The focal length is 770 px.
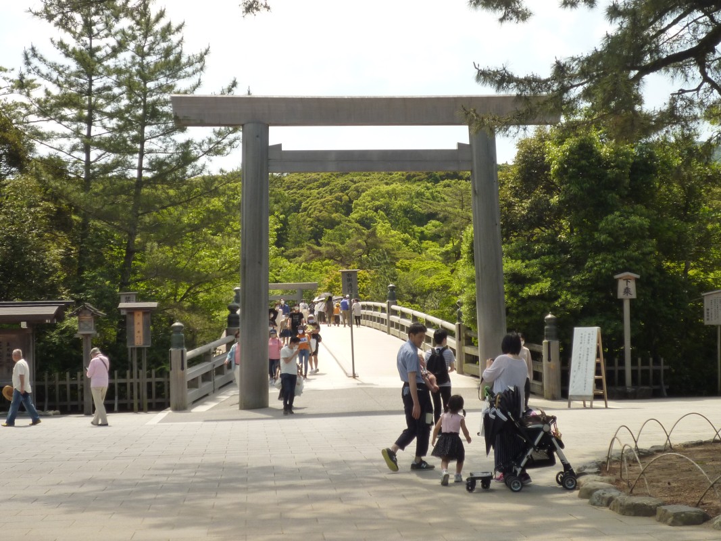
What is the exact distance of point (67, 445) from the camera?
10.8 m

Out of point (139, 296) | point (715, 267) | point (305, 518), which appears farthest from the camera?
point (139, 296)

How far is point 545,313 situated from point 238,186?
40.1 ft

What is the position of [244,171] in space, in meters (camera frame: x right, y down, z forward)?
(-2.10, -1.80, 14.07)

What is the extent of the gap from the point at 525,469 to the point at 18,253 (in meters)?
17.9

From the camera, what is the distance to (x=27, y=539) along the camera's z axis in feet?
18.5

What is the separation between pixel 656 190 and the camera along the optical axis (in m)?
18.8

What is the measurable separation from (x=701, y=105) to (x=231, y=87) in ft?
58.7

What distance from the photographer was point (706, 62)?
8.63m

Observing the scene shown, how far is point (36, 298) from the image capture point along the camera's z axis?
2156 centimetres

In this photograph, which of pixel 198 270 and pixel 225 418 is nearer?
pixel 225 418

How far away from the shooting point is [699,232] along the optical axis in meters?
19.5

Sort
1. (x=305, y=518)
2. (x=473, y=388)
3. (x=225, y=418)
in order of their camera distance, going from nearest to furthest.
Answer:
(x=305, y=518) → (x=225, y=418) → (x=473, y=388)

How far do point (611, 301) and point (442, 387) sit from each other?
9843 mm

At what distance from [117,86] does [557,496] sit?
20290mm

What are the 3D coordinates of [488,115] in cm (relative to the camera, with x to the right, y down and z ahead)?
(163, -197, 986)

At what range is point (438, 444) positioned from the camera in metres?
7.63

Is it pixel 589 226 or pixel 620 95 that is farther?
pixel 589 226

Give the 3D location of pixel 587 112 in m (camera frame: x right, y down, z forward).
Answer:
(2.92, -2.03, 9.96)

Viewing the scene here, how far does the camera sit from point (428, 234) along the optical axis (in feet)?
206

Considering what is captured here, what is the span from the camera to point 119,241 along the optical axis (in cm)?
2523

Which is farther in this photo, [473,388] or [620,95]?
[473,388]

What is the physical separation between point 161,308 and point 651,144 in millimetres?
17264
